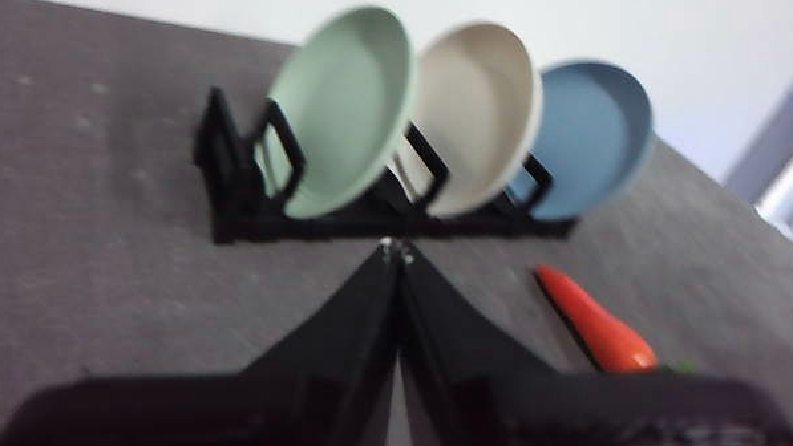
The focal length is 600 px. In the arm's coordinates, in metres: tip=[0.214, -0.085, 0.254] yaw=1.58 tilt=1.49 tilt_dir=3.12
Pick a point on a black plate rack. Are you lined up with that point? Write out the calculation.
Black plate rack: pixel (234, 183)
Spot straight below the gripper: below the picture
Offset right in the picture ≈ -0.064 m
Offset up in the picture ≈ 0.288 m
Picture right, in the arm's axes = (cos(yaw), sin(yaw)) = (cos(1.58), sin(1.58)) = (-0.009, 1.000)
Picture up, in the arm's axes = (-sin(yaw), cos(yaw)) = (-1.000, -0.009)
Move = offset right * picture right + offset up * picture up = -0.064 * (-0.009, 1.000) + 0.288 * (-1.000, -0.009) = (-0.287, -0.067) m
New position = tip + move = (0.214, -0.085) + (-0.287, -0.067) = (-0.073, -0.152) m
Distance to move = sqrt((-0.287)^2 + (-0.067)^2) = 0.295 m
Lined up (within 0.02 m)? 0.295 >= 0.02, so no
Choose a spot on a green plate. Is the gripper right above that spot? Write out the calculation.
Green plate: pixel (340, 112)
Spot straight below the gripper: below the picture
Offset right in the picture ≈ -0.001 m
Offset up in the picture ≈ 0.397 m
Picture right, in the arm's axes = (cos(yaw), sin(yaw)) = (cos(1.58), sin(1.58)) = (-0.009, 1.000)
Picture up, in the arm's axes = (-sin(yaw), cos(yaw)) = (-1.000, -0.009)
Move = offset right * picture right + offset up * picture up = -0.001 * (-0.009, 1.000) + 0.397 * (-1.000, -0.009) = (-0.397, -0.005) m
New position = tip + move = (0.214, -0.085) + (-0.397, -0.005) = (-0.183, -0.090) m
Distance to move = sqrt((-0.397)^2 + (-0.005)^2) = 0.397 m
Lined up (within 0.02 m)? 0.397 >= 0.02, so no
